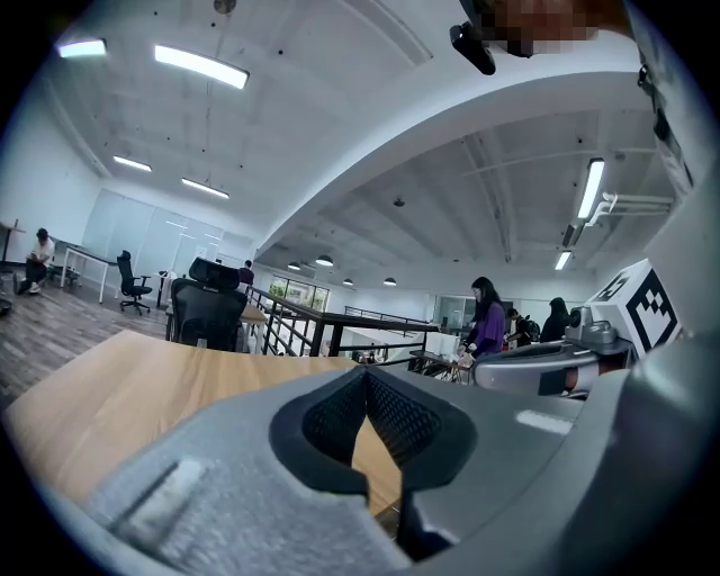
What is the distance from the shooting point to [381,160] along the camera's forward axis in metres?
1.056

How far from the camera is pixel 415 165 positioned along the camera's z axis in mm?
2521

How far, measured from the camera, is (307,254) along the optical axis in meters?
6.532

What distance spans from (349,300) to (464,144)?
5714mm

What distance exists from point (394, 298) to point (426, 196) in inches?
152.89

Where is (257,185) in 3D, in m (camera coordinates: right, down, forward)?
(-2.731, -2.610, 3.664)

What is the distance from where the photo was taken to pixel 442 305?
591.9cm

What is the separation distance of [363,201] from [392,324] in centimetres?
337.7

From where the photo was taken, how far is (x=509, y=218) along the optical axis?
2739 mm

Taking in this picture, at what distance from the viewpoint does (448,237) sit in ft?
15.242

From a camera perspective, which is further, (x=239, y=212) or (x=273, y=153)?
(x=239, y=212)

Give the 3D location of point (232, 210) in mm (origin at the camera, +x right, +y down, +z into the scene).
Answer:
(-3707, -2121, 3967)

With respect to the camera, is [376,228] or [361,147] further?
[376,228]

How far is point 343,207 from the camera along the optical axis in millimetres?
4292

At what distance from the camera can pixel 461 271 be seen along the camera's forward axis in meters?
5.594

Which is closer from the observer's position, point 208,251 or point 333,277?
point 208,251

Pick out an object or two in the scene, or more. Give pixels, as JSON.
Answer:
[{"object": "tabletop", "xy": [124, 387]}]

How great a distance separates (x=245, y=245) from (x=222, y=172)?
215.7 centimetres
